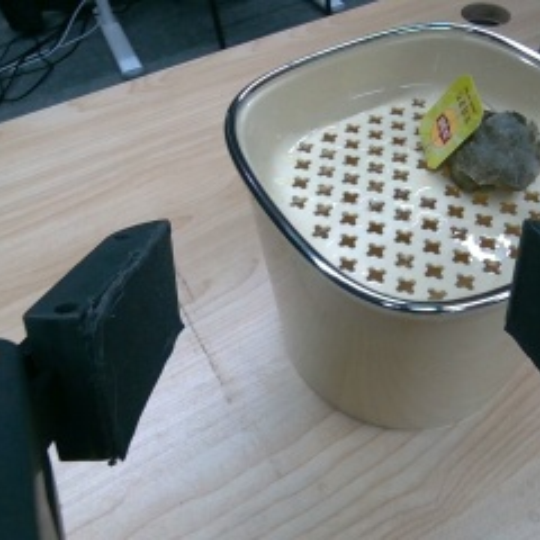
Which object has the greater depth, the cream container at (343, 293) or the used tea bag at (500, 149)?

the used tea bag

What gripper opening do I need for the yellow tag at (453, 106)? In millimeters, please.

29 mm

